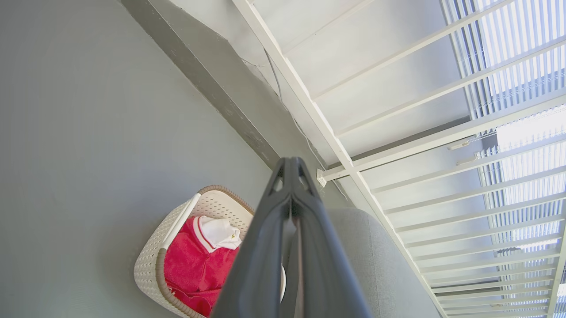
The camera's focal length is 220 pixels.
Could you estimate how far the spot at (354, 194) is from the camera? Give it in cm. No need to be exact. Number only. 132
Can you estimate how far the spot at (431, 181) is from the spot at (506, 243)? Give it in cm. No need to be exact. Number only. 62
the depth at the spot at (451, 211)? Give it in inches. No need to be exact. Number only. 43
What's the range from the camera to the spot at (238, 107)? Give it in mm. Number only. 724
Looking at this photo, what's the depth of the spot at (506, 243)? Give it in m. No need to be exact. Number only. 1.10
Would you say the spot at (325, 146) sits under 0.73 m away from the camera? no
